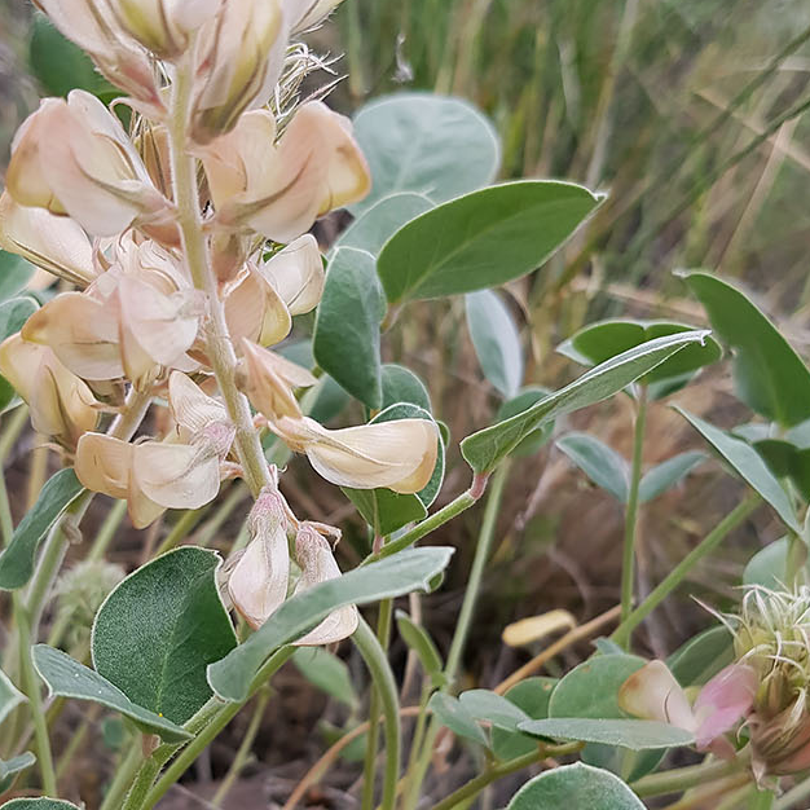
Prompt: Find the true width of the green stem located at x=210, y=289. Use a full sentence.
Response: For the green stem located at x=210, y=289, the width is 2 mm.

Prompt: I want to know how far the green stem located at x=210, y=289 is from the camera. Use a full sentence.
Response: The camera is separated from the green stem located at x=210, y=289 by 144 mm.

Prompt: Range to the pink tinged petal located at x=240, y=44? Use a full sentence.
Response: The pink tinged petal located at x=240, y=44 appears at a camera distance of 132 mm.

